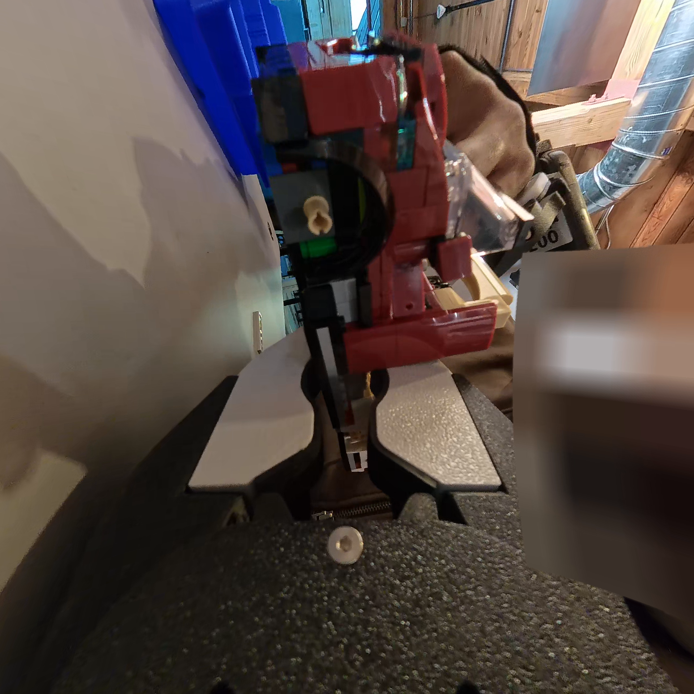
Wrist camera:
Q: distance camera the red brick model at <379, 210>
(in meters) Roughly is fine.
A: Roughly 0.07 meters
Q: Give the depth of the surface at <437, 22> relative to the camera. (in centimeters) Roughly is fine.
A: Roughly 397 centimeters
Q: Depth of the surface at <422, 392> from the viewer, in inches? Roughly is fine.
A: Roughly 3 inches
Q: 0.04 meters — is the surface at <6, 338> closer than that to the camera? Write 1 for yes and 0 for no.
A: 0
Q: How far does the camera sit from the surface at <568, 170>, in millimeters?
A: Roughly 199 millimeters
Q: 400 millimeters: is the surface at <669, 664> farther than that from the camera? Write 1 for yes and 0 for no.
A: 0
